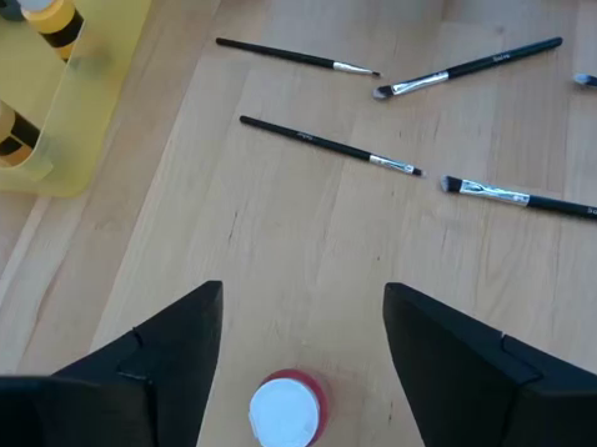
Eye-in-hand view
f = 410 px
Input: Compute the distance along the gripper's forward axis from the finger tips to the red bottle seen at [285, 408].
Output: 0.026 meters
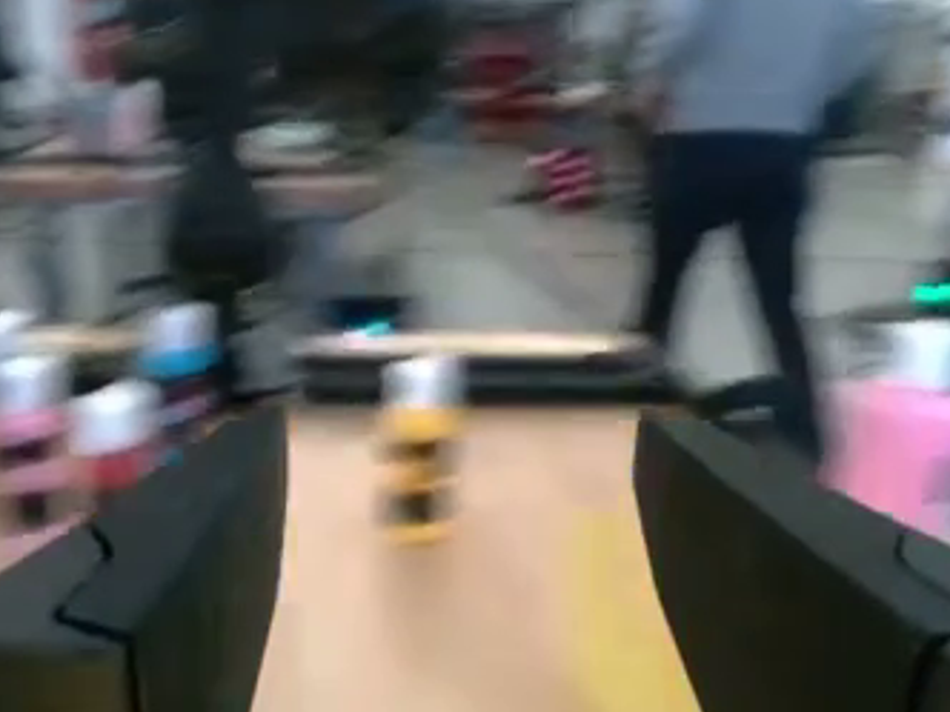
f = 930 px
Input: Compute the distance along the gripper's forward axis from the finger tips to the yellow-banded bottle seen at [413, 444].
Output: 0.336 meters
